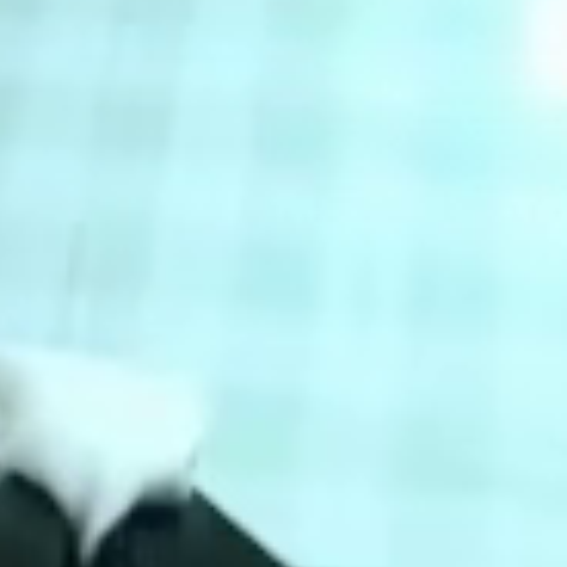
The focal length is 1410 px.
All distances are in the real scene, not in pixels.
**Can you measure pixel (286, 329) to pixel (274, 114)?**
0.115 m

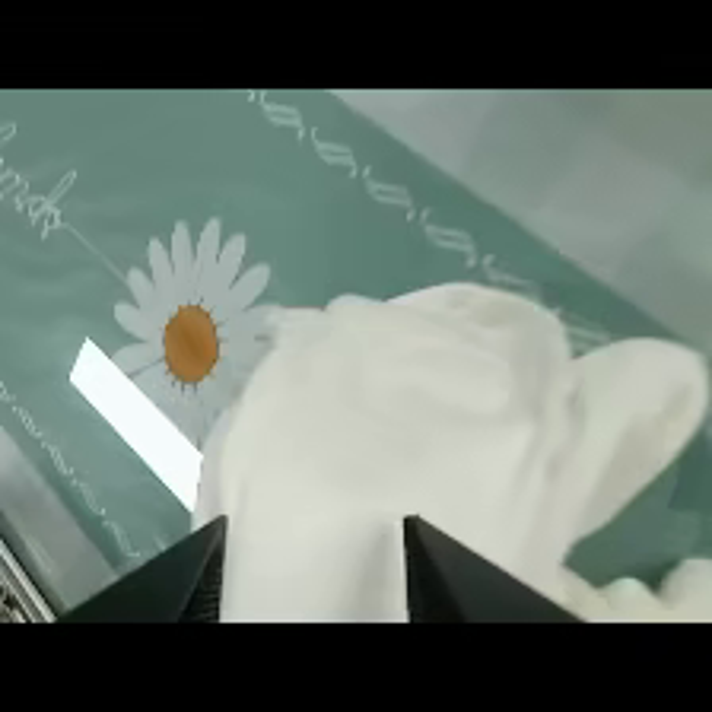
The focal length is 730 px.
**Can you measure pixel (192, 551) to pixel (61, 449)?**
0.337 m

